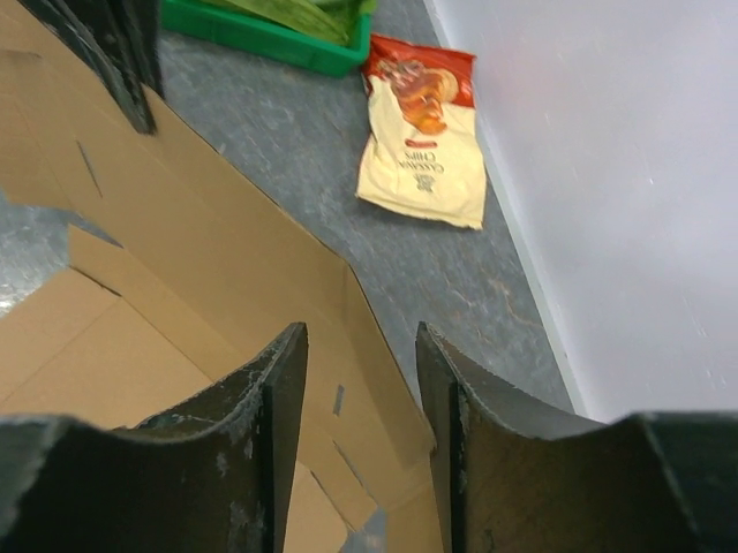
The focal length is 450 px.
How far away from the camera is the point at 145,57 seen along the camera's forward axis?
168 mm

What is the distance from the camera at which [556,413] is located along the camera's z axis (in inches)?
3.04

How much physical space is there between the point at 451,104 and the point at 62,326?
55.3 centimetres

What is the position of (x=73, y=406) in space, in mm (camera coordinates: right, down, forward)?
(-280, 123, 425)

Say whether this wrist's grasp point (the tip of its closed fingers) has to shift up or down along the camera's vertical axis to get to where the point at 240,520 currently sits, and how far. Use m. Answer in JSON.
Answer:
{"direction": "down", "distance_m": 0.021}

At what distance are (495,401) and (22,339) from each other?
1.598 feet

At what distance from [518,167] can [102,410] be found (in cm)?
60.9

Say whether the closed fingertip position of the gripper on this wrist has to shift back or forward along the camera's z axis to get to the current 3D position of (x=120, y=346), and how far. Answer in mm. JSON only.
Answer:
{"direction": "forward", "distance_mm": 301}

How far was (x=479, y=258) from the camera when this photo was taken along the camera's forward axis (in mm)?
633

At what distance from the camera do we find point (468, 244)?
2.074 ft

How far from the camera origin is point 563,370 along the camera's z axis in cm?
64.2

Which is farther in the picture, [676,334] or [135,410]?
[676,334]

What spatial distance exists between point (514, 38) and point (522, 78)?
5.6 centimetres

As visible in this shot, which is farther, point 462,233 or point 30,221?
point 462,233

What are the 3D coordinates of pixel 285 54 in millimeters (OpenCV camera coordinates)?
(-104, -284, 572)

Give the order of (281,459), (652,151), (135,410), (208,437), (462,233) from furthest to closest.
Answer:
(462,233) → (652,151) → (135,410) → (281,459) → (208,437)

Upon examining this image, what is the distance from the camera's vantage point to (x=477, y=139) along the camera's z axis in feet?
2.25

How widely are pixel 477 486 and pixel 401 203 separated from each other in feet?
1.69

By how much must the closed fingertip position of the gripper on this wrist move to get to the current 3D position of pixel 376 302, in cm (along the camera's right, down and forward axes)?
(1.4, 1.3, 41.3)

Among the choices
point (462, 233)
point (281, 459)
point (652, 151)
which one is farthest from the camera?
point (462, 233)

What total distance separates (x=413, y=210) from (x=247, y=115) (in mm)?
239

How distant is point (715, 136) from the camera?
0.44m

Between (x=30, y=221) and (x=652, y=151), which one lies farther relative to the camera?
(x=652, y=151)

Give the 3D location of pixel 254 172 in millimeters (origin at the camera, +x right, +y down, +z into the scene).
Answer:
(-136, -127, 544)

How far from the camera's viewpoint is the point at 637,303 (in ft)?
1.81

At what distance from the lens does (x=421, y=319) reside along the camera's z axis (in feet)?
1.90

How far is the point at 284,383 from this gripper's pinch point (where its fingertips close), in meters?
0.04
